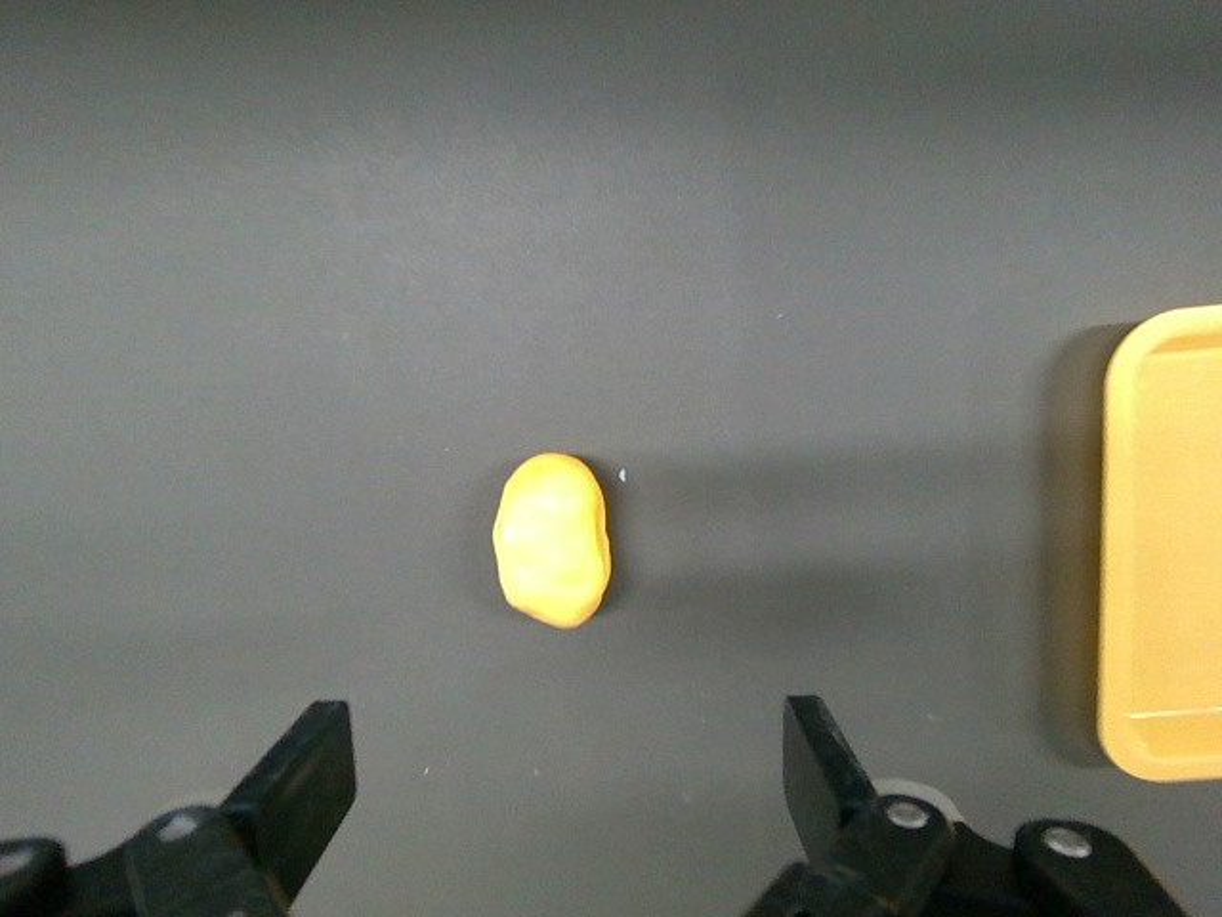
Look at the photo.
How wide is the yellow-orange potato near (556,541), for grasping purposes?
About 6.0 cm
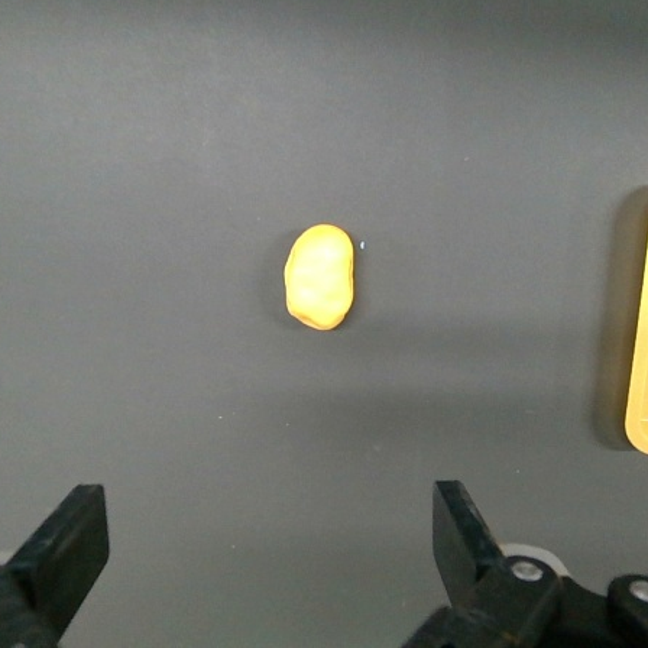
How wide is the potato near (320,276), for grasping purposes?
About 6.3 cm
